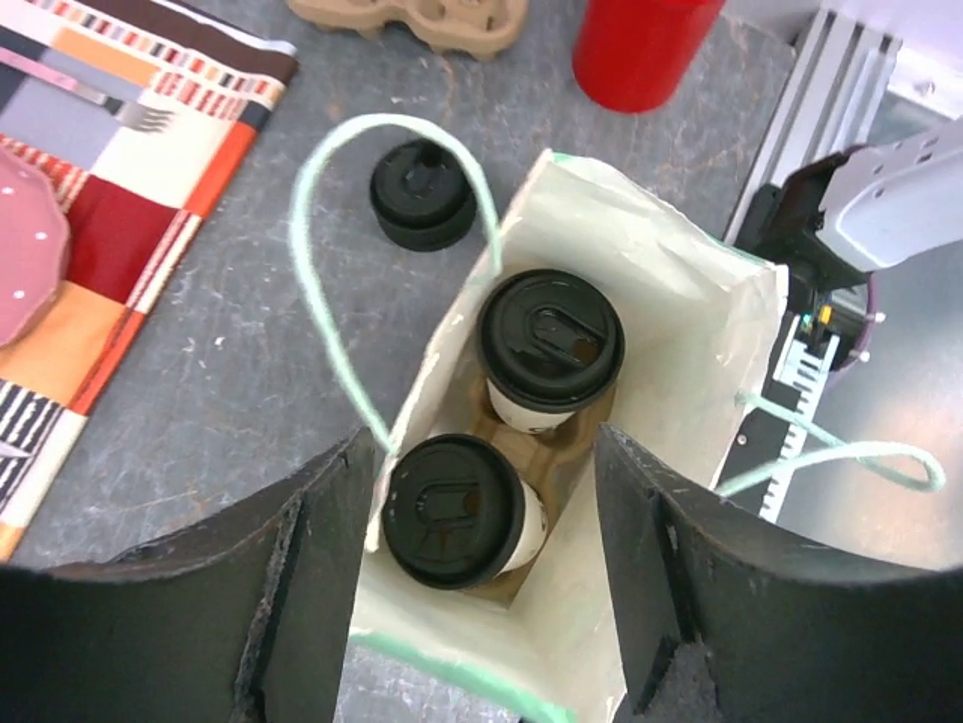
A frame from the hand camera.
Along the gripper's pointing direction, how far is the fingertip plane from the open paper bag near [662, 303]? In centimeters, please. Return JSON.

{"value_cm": 15.1}

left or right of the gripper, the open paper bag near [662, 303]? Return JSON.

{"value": "right"}

